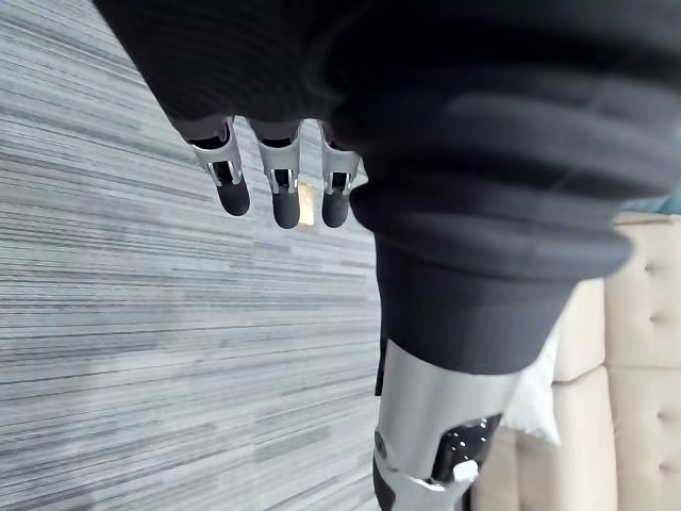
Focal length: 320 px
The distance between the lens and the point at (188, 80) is 2.9 inches.
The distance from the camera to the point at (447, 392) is 3.0 inches.
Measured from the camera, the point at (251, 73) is 2.7 inches away.
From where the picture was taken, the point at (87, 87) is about 18.3 inches away.
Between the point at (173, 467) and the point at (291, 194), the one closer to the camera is the point at (291, 194).
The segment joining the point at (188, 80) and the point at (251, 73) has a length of 0.7 inches.
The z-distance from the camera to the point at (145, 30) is 2.5 inches.
